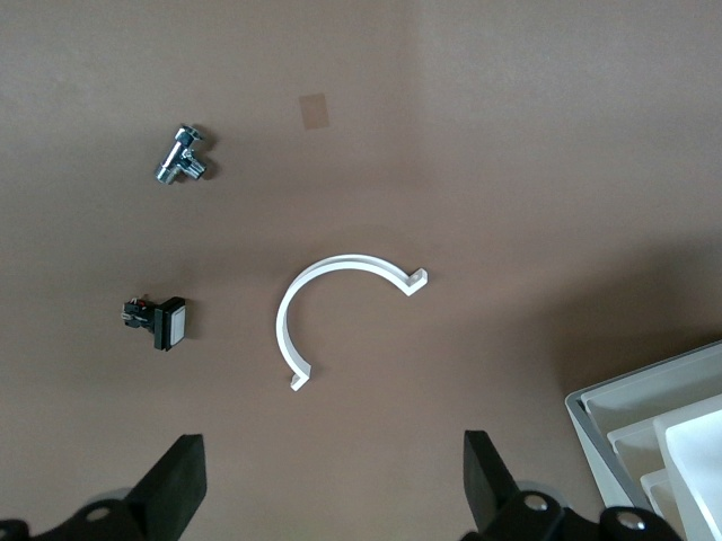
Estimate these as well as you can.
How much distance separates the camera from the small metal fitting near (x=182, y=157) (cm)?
40.7 centimetres

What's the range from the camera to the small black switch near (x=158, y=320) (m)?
0.450 metres

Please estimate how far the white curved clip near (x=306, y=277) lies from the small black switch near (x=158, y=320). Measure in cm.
16.0 centimetres

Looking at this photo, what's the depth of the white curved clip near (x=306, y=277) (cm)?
45.0 centimetres

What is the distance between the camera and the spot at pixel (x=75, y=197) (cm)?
43.4 centimetres

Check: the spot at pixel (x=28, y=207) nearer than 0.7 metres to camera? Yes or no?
Yes

